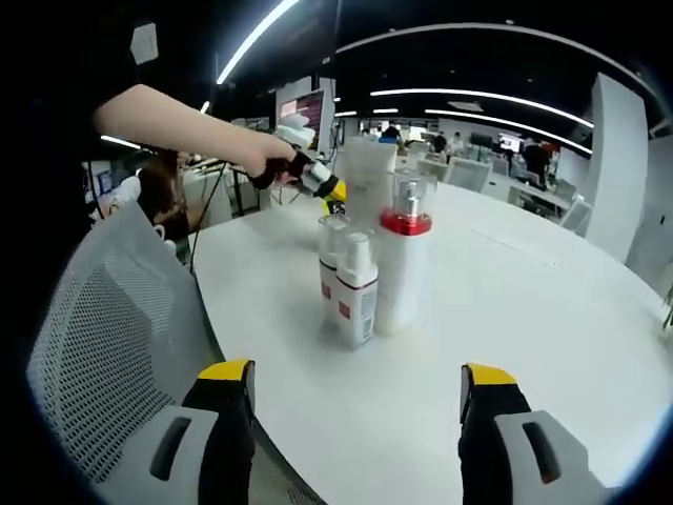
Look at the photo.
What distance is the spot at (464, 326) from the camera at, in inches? about 9.4 inches
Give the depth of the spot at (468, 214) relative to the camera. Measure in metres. about 0.639 metres
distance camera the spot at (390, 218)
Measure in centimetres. about 17.7 centimetres
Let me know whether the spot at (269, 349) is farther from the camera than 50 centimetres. nope
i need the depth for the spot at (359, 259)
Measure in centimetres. about 16.6 centimetres
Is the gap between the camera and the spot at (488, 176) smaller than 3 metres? yep
